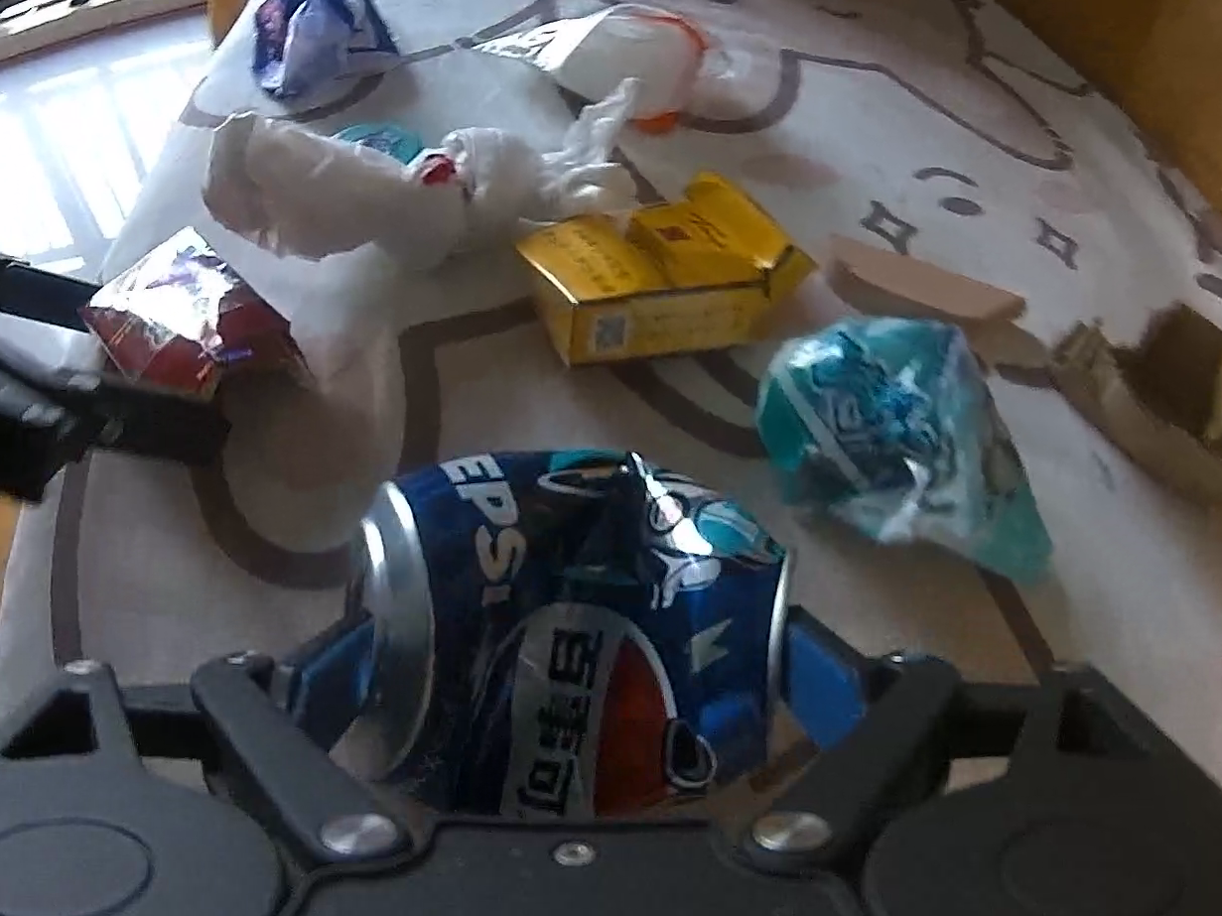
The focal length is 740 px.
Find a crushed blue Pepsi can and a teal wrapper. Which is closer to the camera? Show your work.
Crushed blue Pepsi can: pixel (579, 620), depth ≈ 12.4 cm
Teal wrapper: pixel (882, 433), depth ≈ 19.0 cm
Comparison: 12.4 < 19.0
Closer: crushed blue Pepsi can
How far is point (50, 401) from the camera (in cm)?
13.0
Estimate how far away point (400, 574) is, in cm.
12.0
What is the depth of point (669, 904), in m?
0.048
